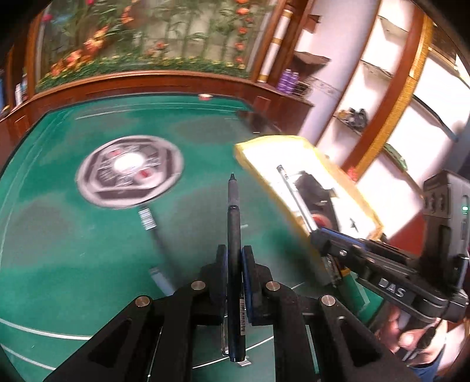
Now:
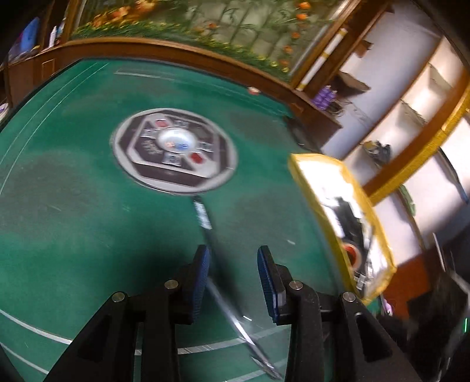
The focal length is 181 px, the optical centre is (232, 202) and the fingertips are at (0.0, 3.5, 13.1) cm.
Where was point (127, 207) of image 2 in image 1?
[92, 227]
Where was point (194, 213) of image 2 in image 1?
[142, 219]
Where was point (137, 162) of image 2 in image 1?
[96, 190]
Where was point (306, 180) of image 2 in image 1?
[251, 164]
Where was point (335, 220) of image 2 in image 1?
[291, 194]
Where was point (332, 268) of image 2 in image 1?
[295, 244]
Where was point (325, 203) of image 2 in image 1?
[278, 181]
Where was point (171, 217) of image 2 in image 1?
[125, 226]
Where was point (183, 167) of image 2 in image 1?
[133, 184]
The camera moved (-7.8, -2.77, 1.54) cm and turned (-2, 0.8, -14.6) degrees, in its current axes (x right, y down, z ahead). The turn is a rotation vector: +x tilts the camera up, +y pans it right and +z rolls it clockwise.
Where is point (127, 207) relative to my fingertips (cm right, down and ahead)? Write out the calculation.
Same point in image 1: (92, 227)
Lens distortion: too large to triangulate
Estimated depth ~ 16.4 cm
Right of the camera ~ -10.9 cm
Down from the camera ~ 0.5 cm
From the fingertips = (right, down, depth) - fingertips = (-10.9, 0.5, 16.4) - (0.0, 3.5, 13.1) = (-10.9, -3.0, 3.3) cm
Between the fingers? no
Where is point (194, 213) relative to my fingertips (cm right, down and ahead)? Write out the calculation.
Same point in image 1: (142, 219)
Lens distortion: too large to triangulate
Estimated depth ~ 19.7 cm
Right of the camera = (x - centre x) * depth / focal length = (194 - 232) * 19.7 / 181 = -4.1 cm
Down from the camera = (y - centre y) * depth / focal length = (213 - 202) * 19.7 / 181 = 1.2 cm
From the fingertips = (right, down, depth) - fingertips = (-4.1, 1.2, 19.7) - (0.0, 3.5, 13.1) = (-4.1, -2.3, 6.6) cm
Between the fingers? no
